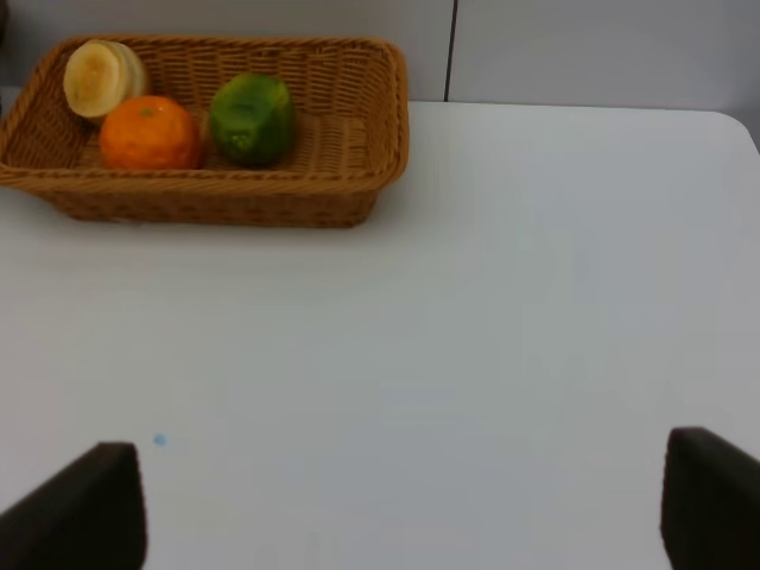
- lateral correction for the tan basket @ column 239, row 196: Left by 0.099m
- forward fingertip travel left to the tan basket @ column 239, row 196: 0.383m
